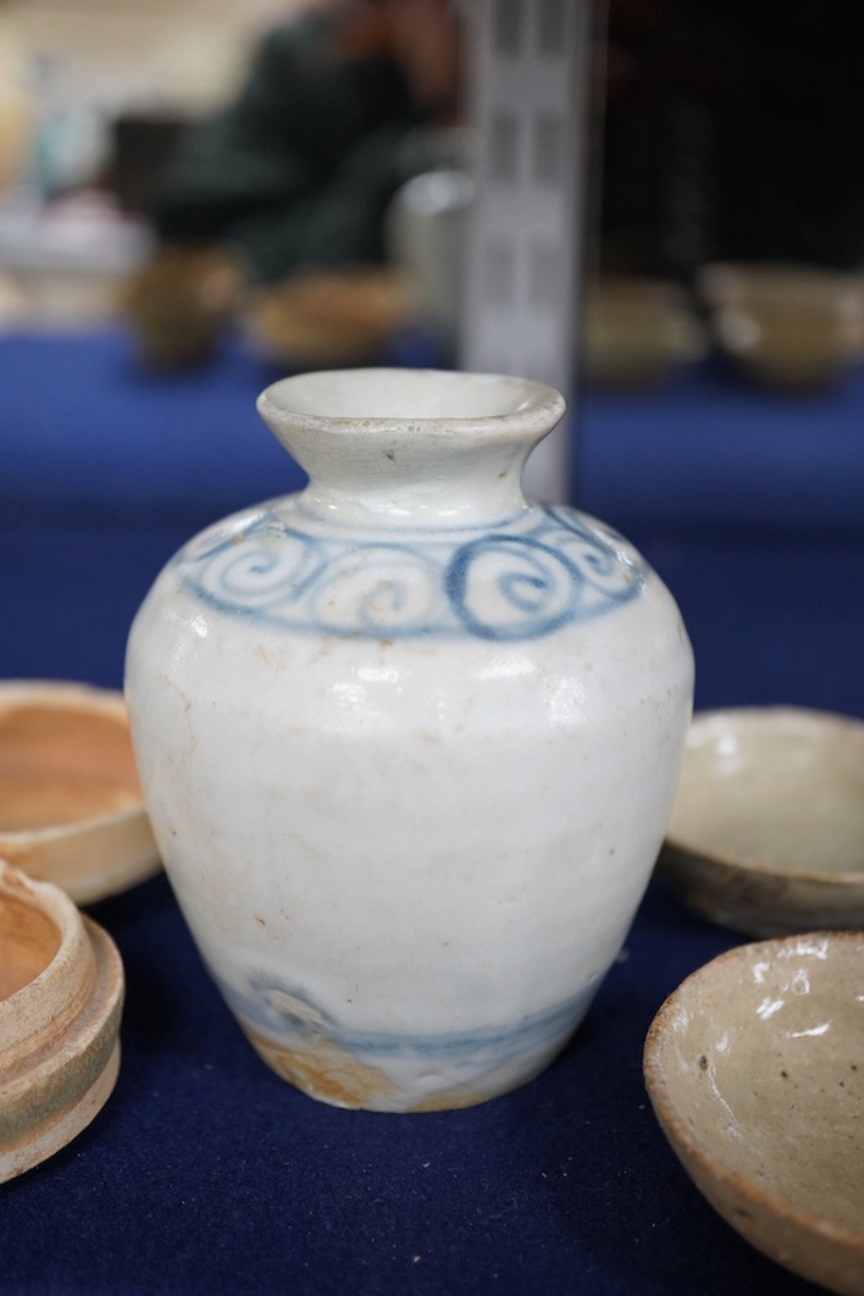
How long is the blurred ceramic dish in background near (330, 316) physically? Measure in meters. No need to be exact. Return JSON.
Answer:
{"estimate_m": 0.1}
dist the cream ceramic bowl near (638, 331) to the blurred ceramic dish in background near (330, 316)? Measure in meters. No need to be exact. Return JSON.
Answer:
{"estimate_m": 0.2}
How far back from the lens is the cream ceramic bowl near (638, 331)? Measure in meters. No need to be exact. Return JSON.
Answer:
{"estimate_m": 1.4}
